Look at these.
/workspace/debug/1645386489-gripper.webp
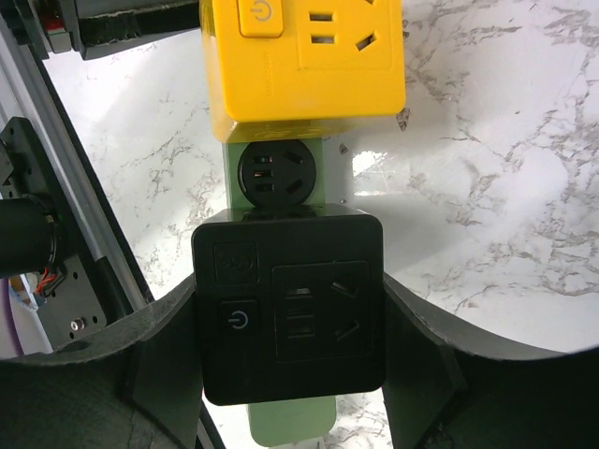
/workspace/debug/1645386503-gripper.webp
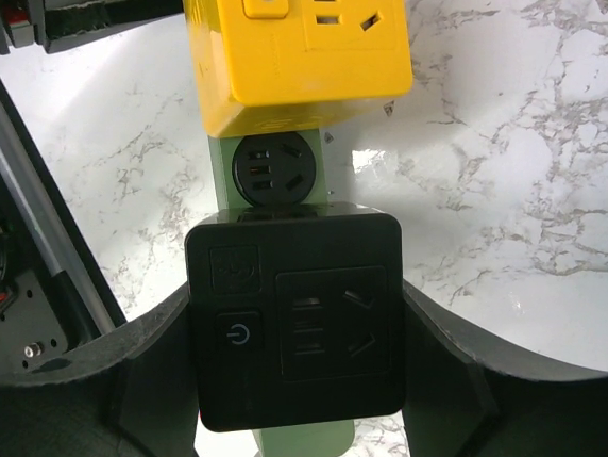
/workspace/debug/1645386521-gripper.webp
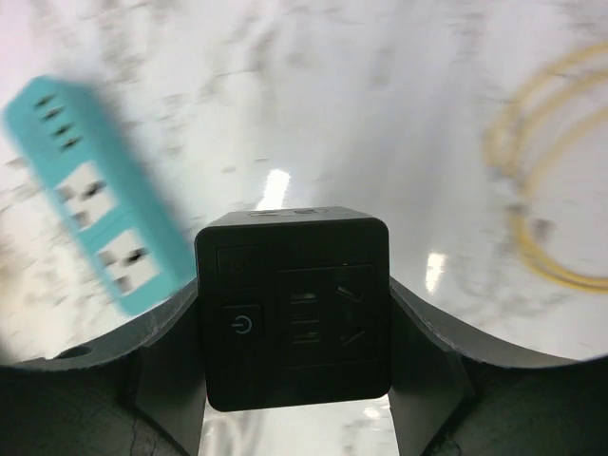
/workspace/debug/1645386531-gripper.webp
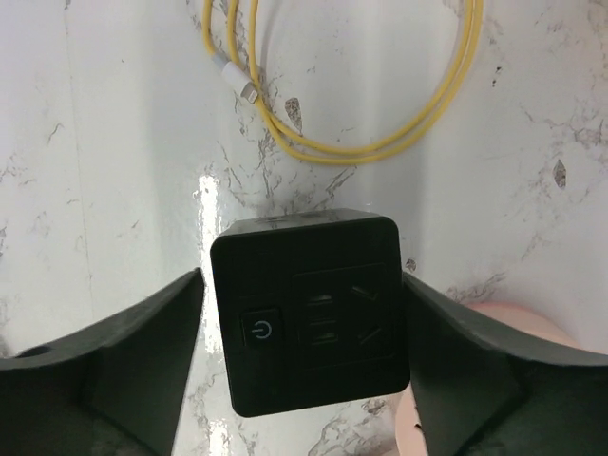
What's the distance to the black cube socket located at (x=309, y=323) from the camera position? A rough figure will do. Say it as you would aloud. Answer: Twelve centimetres
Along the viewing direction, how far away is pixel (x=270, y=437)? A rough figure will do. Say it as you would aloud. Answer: Twenty-two centimetres
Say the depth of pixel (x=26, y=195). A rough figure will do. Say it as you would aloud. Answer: Twenty centimetres
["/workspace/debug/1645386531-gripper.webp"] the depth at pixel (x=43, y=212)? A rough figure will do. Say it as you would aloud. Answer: Twenty centimetres
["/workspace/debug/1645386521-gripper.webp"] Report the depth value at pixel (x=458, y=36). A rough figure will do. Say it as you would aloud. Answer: Twenty centimetres
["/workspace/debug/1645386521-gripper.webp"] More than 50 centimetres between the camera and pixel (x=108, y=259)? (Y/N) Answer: N
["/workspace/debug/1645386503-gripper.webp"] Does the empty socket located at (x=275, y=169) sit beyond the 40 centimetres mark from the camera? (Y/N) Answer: N
